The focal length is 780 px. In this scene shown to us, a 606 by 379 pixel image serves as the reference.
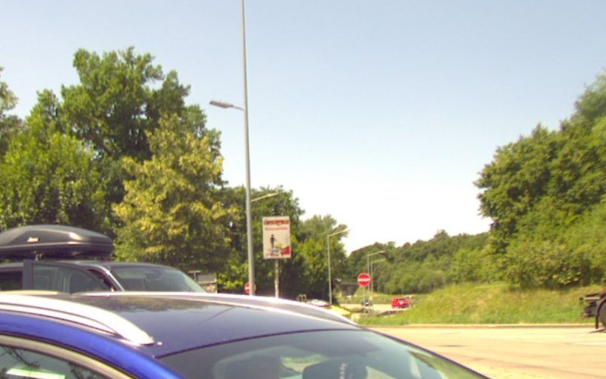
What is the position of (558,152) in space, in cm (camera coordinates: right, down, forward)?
(1488, -188, 5223)

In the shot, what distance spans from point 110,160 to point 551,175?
116ft

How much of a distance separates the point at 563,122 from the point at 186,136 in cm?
3601

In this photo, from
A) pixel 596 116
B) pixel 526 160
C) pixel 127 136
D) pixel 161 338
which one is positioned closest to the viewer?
pixel 161 338

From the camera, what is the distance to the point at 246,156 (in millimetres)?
27684

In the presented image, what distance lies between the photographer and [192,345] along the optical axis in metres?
2.44

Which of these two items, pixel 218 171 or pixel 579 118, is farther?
pixel 579 118

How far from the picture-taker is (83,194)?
112ft

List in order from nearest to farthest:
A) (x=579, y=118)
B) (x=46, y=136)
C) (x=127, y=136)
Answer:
1. (x=46, y=136)
2. (x=579, y=118)
3. (x=127, y=136)

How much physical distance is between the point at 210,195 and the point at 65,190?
44.5ft

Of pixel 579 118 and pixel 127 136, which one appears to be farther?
pixel 127 136

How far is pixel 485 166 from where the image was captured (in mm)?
53684

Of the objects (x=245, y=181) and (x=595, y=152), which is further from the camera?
(x=595, y=152)

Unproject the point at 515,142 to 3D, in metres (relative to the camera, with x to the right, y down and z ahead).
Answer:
(13.07, -2.66, 54.75)

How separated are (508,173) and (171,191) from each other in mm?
32369

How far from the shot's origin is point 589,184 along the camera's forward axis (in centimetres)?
4935

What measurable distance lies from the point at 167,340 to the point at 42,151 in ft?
116

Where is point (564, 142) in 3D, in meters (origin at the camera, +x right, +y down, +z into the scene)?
(15.29, -2.55, 52.57)

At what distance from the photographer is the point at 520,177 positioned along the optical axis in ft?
165

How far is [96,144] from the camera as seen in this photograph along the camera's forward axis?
233ft

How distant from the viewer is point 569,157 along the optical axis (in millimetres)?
50314

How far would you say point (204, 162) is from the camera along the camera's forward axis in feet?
80.7

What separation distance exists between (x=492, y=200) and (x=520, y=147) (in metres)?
3.43
